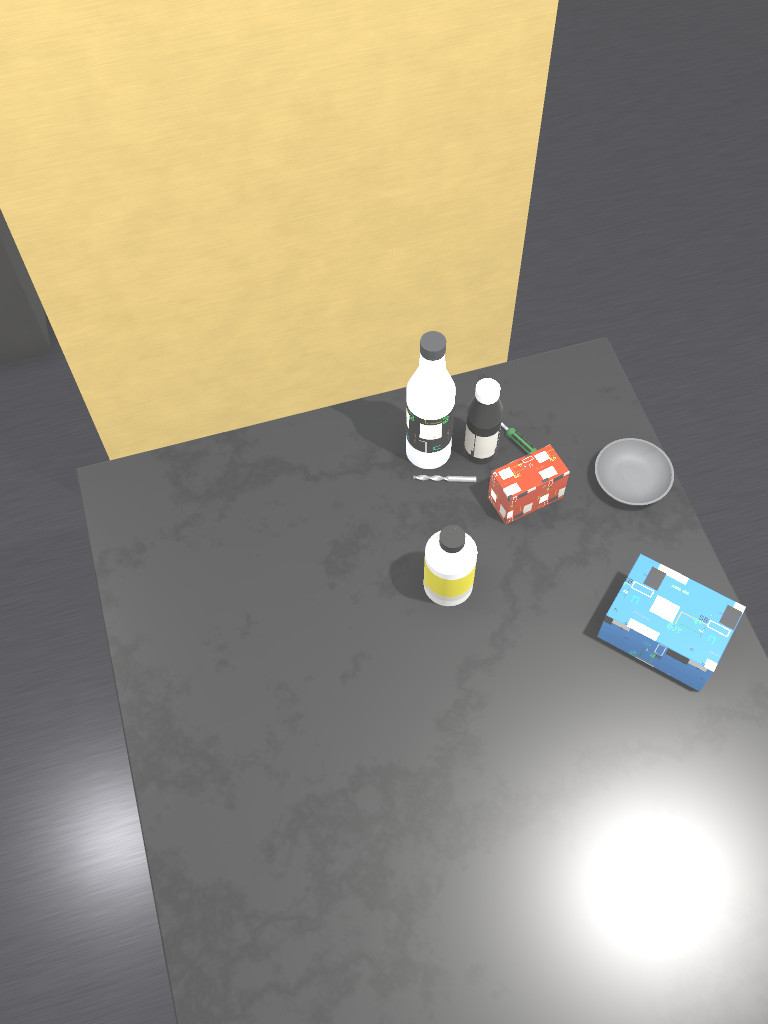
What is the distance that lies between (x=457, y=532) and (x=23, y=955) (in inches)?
46.04

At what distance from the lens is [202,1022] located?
110.7cm

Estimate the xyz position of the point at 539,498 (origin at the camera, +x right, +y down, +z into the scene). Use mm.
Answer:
(197, -17, 1371)

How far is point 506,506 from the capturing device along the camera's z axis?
1354 millimetres

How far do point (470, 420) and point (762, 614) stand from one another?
1.04 metres

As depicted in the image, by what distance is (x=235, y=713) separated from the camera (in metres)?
1.27

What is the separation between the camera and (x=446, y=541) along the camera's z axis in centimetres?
123.5

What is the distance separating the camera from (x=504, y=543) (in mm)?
1374

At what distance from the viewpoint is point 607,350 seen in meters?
1.52

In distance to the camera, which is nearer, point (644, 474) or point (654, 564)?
point (654, 564)

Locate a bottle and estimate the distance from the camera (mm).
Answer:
(483,422), 1347 mm

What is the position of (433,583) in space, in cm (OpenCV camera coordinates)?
(5.9, 8.5, 129.3)

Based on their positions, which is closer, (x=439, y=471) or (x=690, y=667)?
(x=690, y=667)

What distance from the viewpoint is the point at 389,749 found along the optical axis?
124.4cm

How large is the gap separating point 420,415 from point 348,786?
449mm

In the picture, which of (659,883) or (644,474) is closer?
(659,883)

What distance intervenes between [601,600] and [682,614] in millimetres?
113

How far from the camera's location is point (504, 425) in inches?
57.15
